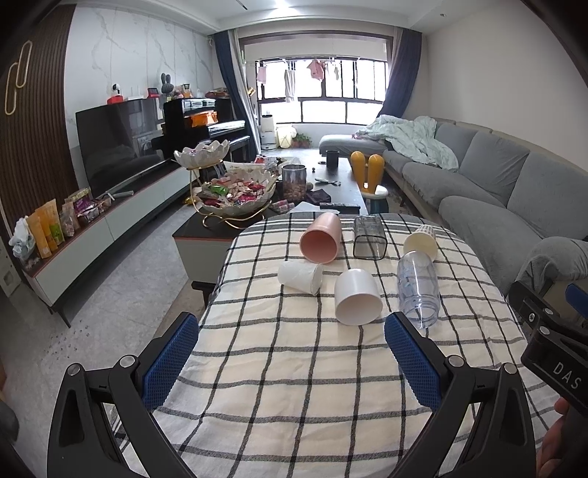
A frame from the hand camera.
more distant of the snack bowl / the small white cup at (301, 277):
the snack bowl
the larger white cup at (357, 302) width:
62 millimetres
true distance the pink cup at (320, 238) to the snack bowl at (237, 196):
421 millimetres
